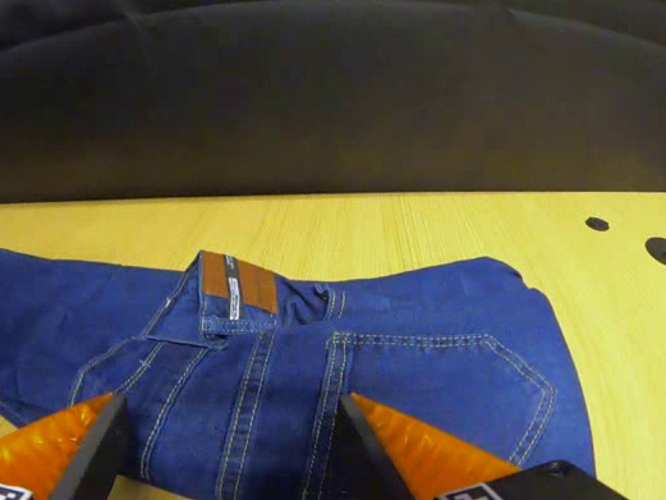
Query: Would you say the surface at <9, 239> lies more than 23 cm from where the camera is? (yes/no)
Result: Yes.
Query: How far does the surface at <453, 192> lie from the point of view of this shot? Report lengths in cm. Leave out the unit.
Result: 48.3
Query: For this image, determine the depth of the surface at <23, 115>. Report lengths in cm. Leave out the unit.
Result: 37.6
